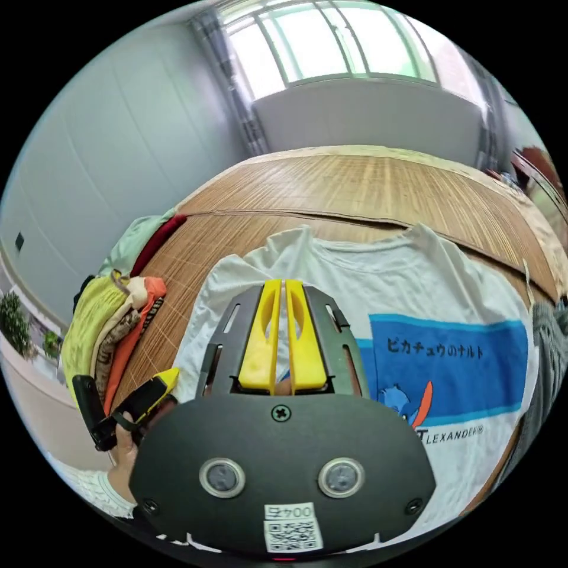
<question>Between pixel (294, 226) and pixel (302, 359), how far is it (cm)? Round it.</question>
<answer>36</answer>
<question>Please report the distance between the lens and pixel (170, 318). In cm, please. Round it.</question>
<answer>30</answer>
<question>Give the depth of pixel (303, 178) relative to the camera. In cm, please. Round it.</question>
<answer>56</answer>
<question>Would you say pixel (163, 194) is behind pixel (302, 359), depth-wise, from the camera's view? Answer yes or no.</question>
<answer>Yes</answer>
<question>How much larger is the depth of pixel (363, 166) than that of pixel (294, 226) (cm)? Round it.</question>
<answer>16</answer>
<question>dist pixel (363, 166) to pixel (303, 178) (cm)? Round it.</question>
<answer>28</answer>
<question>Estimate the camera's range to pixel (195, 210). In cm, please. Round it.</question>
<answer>65</answer>
